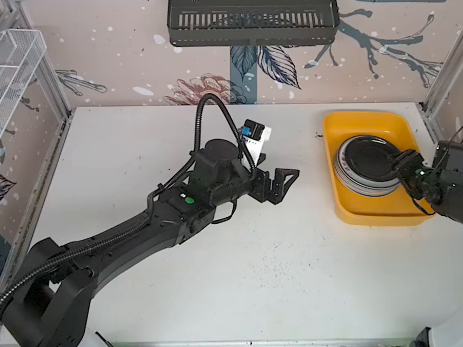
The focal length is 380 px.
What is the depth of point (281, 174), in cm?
69.5
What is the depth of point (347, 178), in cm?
98.9
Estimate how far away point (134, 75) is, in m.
1.18
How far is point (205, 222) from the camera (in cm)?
63.3
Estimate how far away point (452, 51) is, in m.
1.09
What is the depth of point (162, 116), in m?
1.25
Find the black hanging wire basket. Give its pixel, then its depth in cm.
(280, 20), 106.9 cm
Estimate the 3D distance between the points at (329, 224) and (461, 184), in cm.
32.0
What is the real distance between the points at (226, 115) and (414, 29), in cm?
70.3
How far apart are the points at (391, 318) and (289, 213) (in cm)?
31.8
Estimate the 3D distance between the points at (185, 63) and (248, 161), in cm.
56.7
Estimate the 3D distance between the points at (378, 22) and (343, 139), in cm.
33.1
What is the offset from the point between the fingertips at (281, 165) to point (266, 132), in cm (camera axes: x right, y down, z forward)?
-3.9, -6.7, -8.5
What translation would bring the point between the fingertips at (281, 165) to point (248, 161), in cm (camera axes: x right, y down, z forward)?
-7.3, -1.4, -12.0
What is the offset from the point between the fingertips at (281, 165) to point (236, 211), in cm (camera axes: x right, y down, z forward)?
-9.5, 8.3, -6.9
